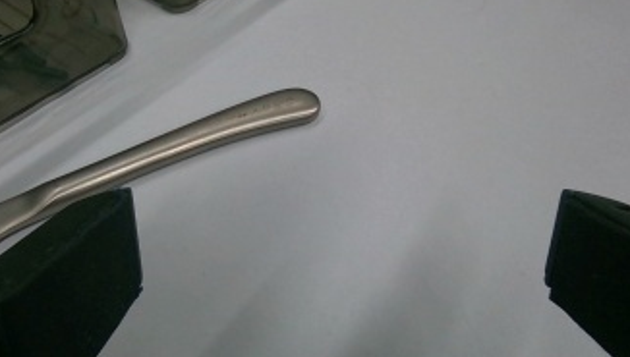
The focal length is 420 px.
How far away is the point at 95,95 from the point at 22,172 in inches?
1.73

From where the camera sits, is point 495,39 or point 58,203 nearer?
point 58,203

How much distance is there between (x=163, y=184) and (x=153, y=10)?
4.32 inches

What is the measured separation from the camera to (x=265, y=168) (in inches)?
6.41

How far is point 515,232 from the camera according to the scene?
0.516 feet

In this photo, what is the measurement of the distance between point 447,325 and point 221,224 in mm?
82

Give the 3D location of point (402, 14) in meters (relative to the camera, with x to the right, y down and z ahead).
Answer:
(0.049, -0.091, 0.233)

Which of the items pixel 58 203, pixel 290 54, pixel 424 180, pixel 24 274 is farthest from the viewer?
pixel 290 54

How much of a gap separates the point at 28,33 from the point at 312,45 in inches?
4.73

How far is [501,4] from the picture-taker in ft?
0.815

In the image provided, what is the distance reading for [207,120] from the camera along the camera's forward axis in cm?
16.6

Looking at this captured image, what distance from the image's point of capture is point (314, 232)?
0.490 feet

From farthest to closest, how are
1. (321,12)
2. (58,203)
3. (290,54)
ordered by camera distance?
(321,12), (290,54), (58,203)

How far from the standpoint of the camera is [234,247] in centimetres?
14.3

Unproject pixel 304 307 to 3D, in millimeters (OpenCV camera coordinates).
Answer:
(-3, 41, 133)

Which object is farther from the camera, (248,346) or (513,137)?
(513,137)

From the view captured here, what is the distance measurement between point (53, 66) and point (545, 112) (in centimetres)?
21.5

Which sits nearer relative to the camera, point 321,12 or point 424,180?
point 424,180

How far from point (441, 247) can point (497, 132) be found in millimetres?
68

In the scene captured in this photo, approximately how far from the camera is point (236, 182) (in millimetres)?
158

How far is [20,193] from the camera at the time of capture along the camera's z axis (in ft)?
0.467

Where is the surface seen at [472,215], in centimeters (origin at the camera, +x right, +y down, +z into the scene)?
(6.0, 1.4, 16.0)

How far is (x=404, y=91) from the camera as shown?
0.196 meters
